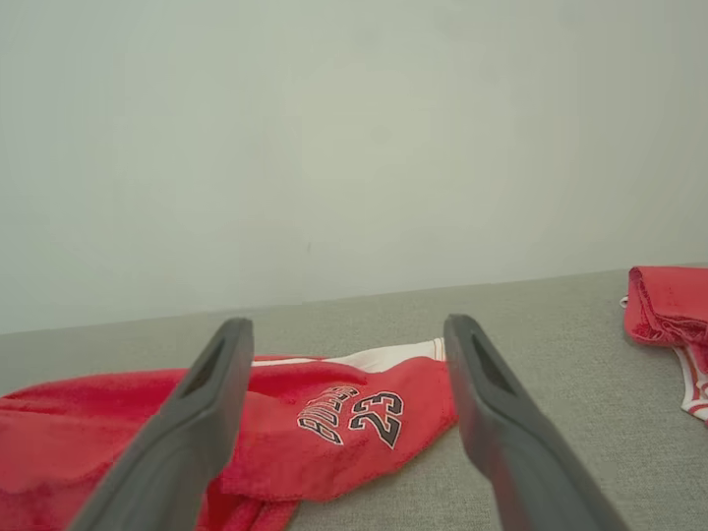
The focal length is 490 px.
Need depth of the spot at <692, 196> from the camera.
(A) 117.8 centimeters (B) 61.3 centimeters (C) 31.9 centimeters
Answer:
(B)
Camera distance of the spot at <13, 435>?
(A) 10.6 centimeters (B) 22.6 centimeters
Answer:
(B)
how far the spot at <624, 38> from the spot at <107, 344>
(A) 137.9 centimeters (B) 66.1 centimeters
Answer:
(B)
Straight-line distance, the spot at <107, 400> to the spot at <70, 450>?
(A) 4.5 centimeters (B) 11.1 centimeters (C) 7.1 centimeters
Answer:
(A)
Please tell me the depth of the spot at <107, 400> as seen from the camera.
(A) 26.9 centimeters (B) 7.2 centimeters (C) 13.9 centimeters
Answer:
(A)
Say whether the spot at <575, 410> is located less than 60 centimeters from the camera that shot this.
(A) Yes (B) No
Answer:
(A)
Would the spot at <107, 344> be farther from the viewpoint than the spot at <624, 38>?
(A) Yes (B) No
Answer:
(B)
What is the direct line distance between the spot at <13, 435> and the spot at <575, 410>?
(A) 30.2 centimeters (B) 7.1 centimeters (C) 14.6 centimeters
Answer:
(A)
